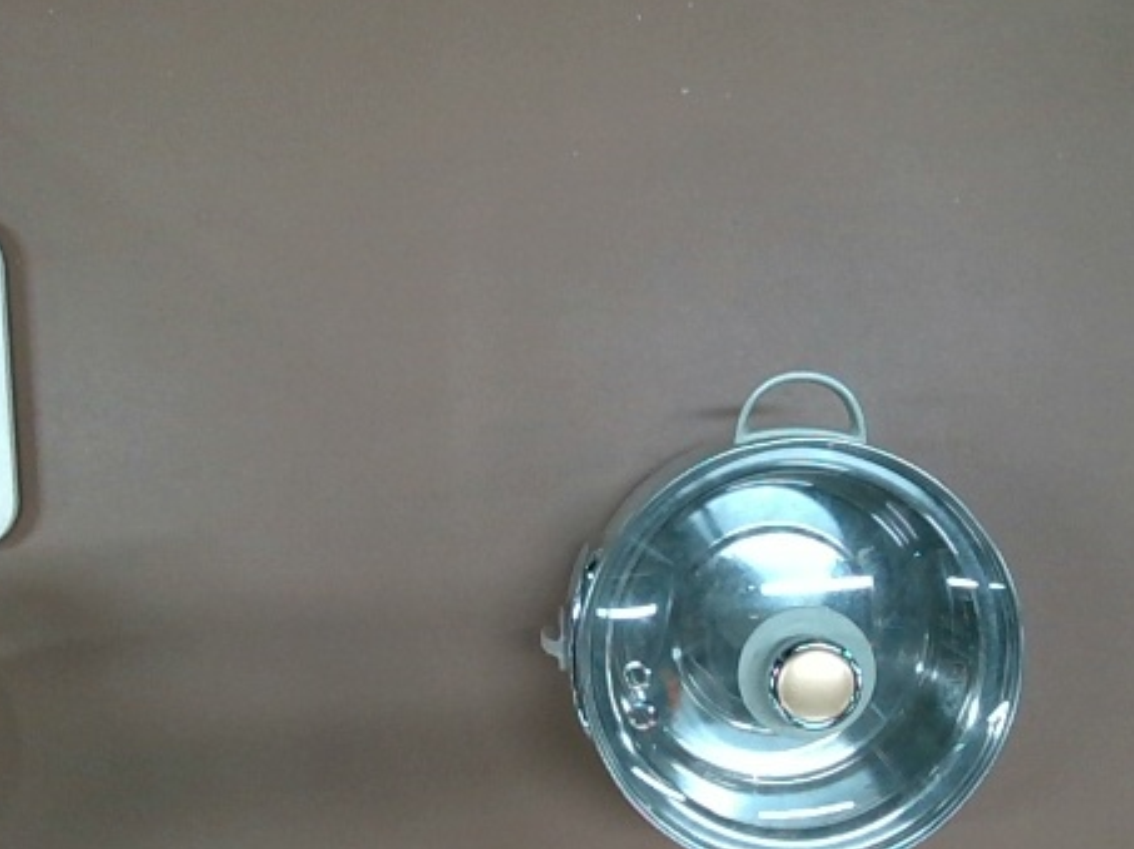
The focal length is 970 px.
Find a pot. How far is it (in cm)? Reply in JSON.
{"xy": [794, 679], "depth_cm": 48.1}
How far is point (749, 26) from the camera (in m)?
0.623
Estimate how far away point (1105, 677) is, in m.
0.660
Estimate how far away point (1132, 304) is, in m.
0.639
